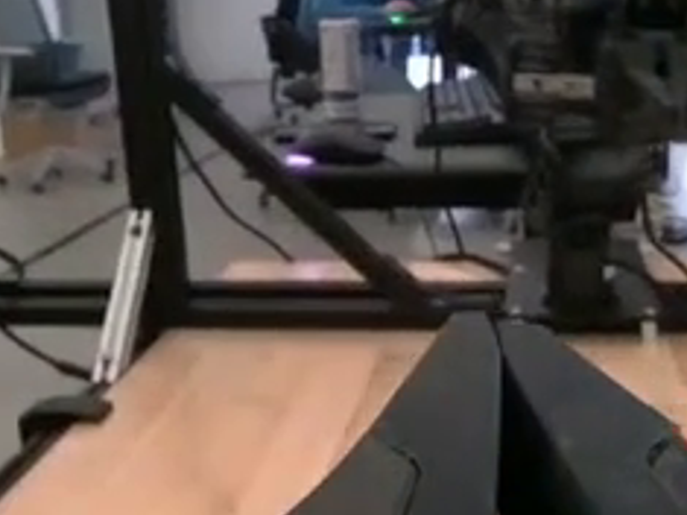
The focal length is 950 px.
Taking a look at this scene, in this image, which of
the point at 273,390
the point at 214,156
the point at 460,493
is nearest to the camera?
the point at 460,493

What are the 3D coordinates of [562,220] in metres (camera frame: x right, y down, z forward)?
(0.182, -0.031, 0.776)

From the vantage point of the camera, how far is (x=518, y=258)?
2.867 ft

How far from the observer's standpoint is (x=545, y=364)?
0.091 metres

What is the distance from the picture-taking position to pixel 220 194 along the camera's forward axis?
918mm

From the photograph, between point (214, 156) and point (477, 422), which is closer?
point (477, 422)

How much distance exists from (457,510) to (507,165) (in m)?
1.110

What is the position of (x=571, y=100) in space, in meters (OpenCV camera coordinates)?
(0.148, -0.101, 0.599)

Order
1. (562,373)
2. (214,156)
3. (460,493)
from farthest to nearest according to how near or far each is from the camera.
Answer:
(214,156)
(562,373)
(460,493)

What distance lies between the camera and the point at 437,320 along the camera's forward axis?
32.11 inches

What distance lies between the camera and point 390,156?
3.934ft

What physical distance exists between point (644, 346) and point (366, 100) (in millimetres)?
814

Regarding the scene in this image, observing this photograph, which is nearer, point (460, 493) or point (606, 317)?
point (460, 493)

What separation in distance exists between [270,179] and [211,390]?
7.22 inches

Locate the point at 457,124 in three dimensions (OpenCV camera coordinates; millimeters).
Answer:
(152, -176, 1240)

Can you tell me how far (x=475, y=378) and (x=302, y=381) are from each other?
0.661 metres

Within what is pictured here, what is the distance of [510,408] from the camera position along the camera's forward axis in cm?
8.5

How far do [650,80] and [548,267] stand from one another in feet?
0.890

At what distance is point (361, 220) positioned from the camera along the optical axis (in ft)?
4.010

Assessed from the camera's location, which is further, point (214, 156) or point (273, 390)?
point (214, 156)

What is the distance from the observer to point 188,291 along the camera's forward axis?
2.952ft

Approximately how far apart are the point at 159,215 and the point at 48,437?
0.224 m

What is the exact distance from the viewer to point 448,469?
0.070 m
